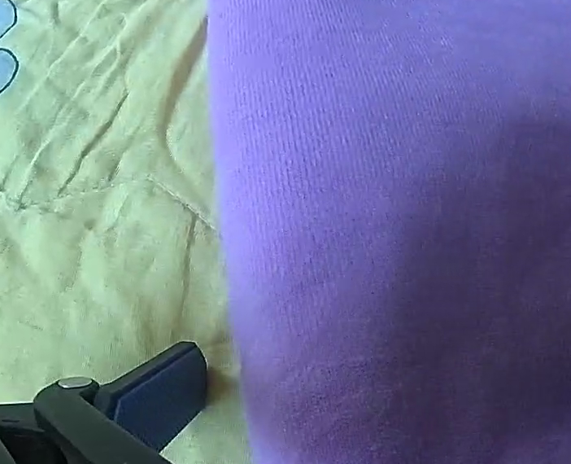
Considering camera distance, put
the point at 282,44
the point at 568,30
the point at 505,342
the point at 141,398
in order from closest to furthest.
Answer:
the point at 141,398 → the point at 505,342 → the point at 282,44 → the point at 568,30

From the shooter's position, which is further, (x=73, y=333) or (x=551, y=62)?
(x=551, y=62)

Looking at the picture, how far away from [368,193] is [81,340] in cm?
8.4

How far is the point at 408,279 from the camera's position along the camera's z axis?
141 mm

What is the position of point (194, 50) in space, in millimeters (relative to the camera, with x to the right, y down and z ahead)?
(-37, -69, 226)

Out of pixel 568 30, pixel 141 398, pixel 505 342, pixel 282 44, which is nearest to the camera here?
pixel 141 398

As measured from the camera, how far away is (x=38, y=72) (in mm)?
212

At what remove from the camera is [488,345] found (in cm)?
14.0

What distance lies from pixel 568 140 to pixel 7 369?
0.170 metres

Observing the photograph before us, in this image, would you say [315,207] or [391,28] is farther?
[391,28]

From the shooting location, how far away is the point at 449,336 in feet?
0.457

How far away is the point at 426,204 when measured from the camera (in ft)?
0.481

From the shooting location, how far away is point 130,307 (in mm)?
160

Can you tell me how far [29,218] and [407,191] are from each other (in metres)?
0.112

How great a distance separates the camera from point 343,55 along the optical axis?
16.9 cm

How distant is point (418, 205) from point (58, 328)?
100mm

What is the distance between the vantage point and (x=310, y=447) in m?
0.128

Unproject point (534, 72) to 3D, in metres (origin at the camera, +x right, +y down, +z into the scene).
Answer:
(0.079, -0.052, 0.178)

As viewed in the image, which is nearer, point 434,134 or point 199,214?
point 434,134

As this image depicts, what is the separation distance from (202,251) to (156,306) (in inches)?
0.85

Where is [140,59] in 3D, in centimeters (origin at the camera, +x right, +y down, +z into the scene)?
(-5.7, -6.4, 22.0)

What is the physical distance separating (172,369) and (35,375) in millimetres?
45

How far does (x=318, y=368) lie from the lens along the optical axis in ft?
0.438
